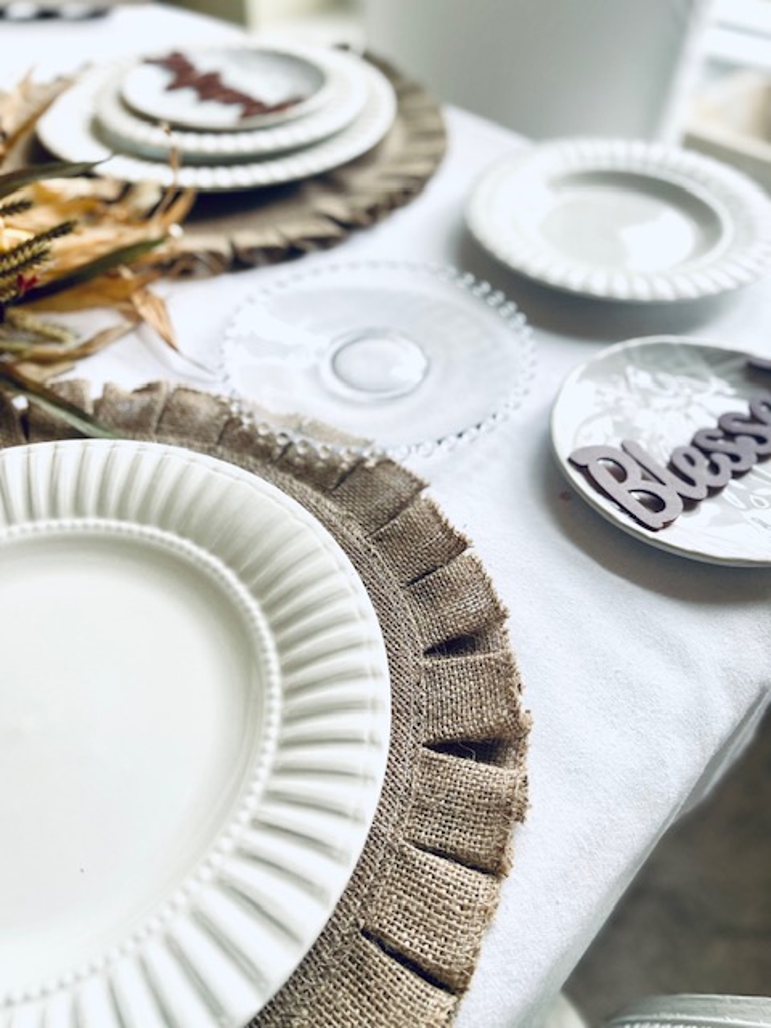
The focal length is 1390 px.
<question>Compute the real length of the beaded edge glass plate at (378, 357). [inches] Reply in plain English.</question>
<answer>Best guess, 7.9 inches.</answer>
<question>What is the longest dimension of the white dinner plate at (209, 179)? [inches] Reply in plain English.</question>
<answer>It measures roughly 9.9 inches.</answer>
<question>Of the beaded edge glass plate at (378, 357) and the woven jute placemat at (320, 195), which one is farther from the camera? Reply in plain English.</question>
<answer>The woven jute placemat is deeper.</answer>
